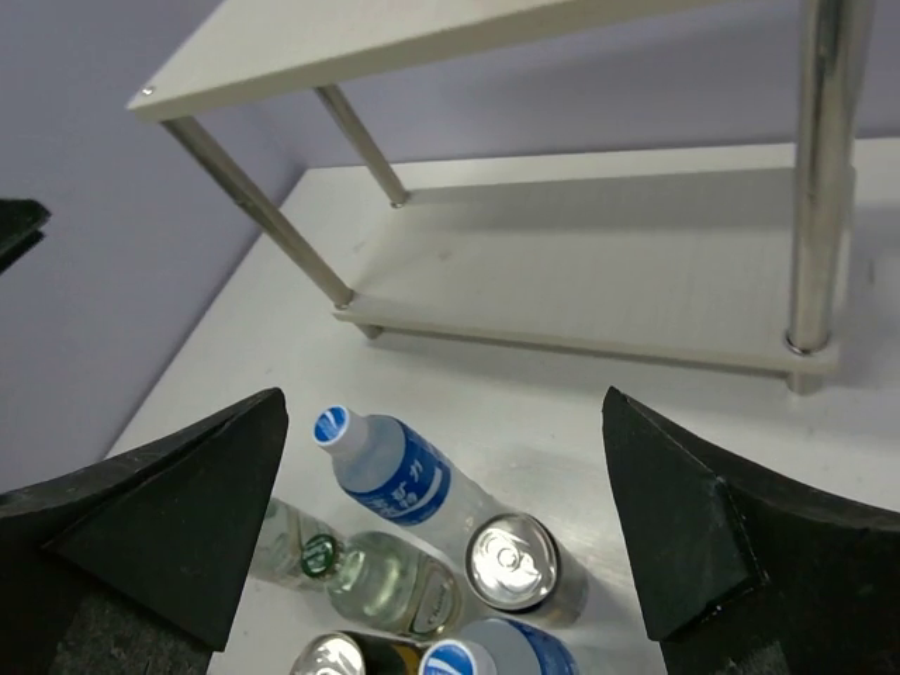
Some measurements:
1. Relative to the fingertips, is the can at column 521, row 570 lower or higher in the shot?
Lower
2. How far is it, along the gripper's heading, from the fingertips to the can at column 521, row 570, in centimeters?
Roughly 1.6 cm
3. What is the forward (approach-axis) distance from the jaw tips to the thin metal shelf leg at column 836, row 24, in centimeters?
Roughly 15.1 cm
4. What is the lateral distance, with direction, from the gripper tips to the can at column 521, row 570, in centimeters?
3.9 cm to the right
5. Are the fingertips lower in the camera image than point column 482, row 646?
Nope
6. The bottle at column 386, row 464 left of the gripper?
Yep
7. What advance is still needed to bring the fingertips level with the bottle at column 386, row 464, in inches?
Roughly 3.4 in
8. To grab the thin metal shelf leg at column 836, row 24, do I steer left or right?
Right
